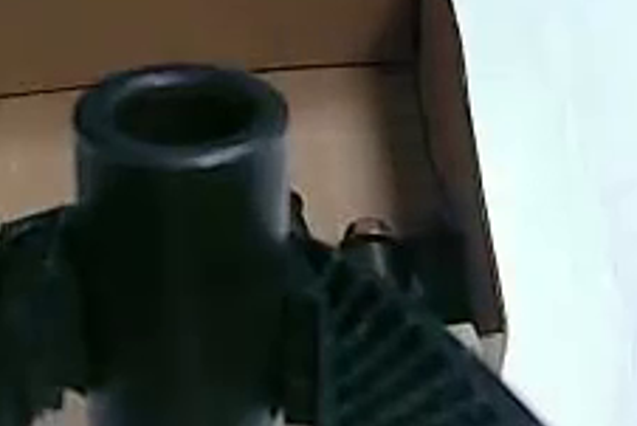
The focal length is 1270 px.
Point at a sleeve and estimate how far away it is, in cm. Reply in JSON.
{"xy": [178, 215], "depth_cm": 12.4}
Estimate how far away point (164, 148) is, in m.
0.123
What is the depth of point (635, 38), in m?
0.518
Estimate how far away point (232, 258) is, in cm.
12.8
